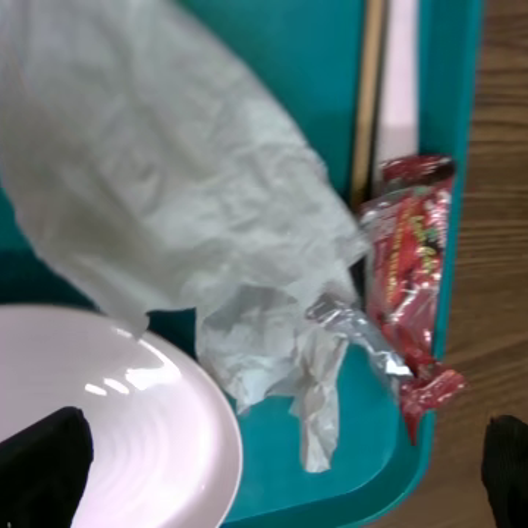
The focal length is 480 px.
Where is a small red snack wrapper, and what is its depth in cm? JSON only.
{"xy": [407, 214], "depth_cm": 21.5}
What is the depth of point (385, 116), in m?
0.204
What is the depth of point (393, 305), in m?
0.226
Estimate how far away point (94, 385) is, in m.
0.226
